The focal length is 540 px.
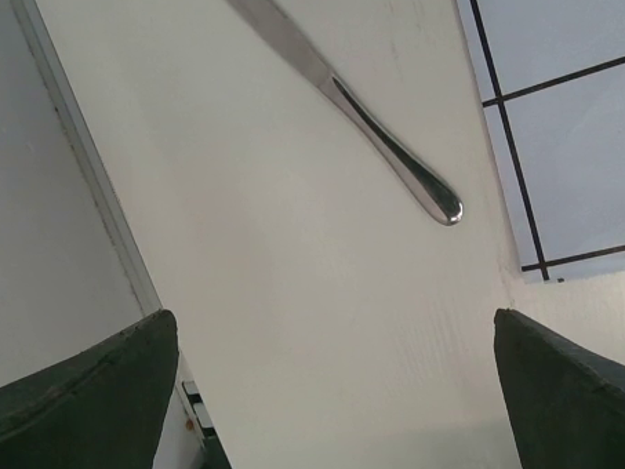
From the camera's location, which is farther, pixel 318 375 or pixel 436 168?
pixel 318 375

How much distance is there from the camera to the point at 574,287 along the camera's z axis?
0.258 metres

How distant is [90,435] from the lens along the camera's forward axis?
3.87 inches

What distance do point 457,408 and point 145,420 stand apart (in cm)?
22.5

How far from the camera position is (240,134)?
0.305m

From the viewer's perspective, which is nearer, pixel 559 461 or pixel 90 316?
pixel 559 461

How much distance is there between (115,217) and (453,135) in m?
0.237

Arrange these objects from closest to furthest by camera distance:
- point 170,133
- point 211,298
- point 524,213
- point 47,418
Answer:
point 47,418 → point 524,213 → point 170,133 → point 211,298

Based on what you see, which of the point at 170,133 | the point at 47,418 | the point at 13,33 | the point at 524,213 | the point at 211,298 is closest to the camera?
the point at 47,418

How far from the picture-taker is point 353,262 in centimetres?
30.1

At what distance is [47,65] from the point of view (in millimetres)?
401

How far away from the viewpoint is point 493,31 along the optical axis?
24.1cm

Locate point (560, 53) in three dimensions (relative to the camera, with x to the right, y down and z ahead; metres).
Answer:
(0.109, -0.080, 0.232)

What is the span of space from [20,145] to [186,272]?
0.152m

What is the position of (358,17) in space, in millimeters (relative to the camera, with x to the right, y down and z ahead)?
(22, -105, 262)

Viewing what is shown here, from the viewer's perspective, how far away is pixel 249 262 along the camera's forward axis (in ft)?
1.075

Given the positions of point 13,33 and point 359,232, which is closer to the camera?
point 359,232

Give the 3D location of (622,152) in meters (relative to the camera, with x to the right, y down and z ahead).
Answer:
(0.139, -0.037, 0.234)

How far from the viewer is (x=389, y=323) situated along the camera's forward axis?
0.304 m

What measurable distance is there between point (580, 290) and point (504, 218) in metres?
0.052

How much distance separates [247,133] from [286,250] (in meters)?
0.070

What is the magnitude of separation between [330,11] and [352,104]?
0.149 ft

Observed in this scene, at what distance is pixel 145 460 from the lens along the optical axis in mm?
124
